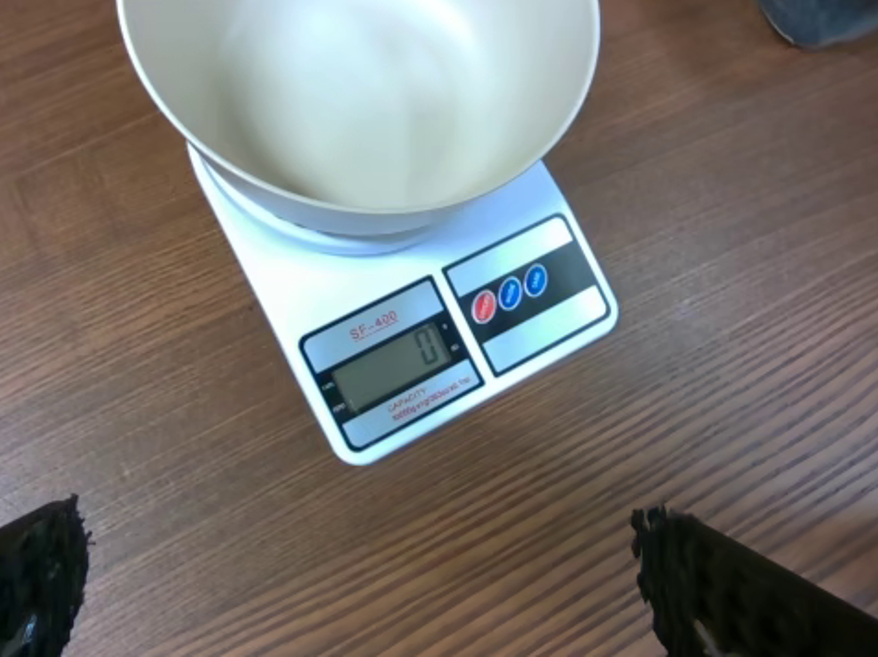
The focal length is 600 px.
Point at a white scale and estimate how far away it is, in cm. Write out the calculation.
Location: (415, 328)
Edges: (266, 313), (547, 172)
Span in the image = sqrt((547 - 266)^2 + (313 - 172)^2) = 314 px
Physical span: about 14.9 cm
Distance = focal length * physical span / span in the image = 600 * 14.9 / 314 = 28.5 cm
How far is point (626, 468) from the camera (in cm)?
28.7
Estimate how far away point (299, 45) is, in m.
0.263
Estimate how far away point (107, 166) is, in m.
0.286
